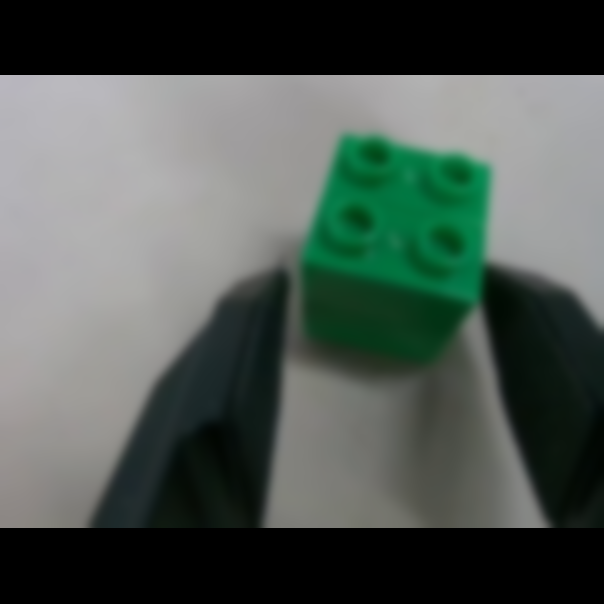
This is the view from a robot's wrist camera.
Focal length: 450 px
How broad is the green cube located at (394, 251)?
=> I'd put it at 33 mm.
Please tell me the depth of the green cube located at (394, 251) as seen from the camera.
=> About 86 mm.
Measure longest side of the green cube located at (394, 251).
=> I'd guess 47 mm.
